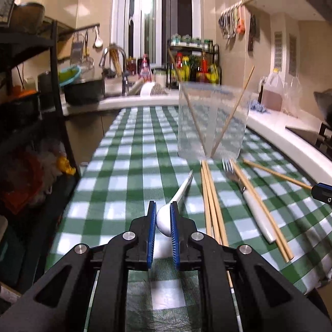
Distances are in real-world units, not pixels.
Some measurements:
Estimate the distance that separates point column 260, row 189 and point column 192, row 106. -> 7.7 in.
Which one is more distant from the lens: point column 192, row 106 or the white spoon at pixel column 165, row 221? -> Point column 192, row 106.
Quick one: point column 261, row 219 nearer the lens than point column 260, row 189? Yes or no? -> Yes.
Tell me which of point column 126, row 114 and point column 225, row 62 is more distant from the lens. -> Point column 225, row 62.
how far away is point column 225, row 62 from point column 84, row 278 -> 51.0 in.
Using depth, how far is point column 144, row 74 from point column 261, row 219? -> 47.2 in.
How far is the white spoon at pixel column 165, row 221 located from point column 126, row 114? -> 23.9 in.
